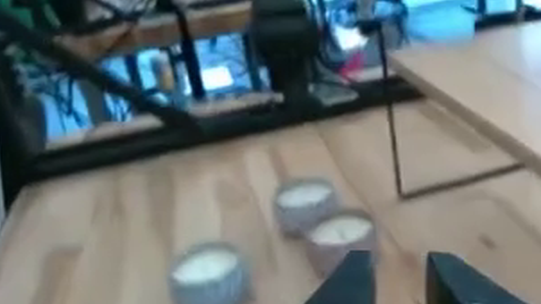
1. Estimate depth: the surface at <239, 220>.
58.3 centimetres
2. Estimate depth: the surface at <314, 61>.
79.9 centimetres
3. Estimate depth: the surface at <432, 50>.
48.9 centimetres
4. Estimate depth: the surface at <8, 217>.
69.4 centimetres
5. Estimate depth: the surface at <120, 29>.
170.8 centimetres
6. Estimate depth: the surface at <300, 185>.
55.3 centimetres
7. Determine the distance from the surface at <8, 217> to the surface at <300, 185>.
34.9 centimetres
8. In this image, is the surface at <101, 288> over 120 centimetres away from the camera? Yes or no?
no
